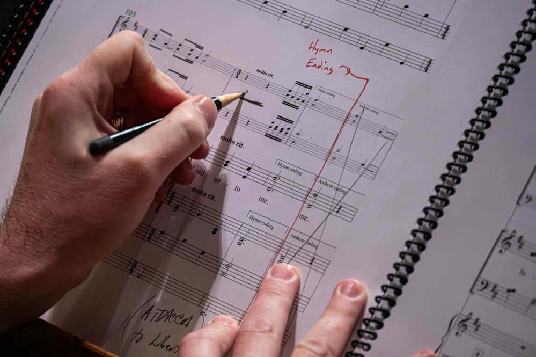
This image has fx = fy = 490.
Range to the pencil seen at (140,128)? Tell me briefly.
About 25.4 centimetres from the camera.

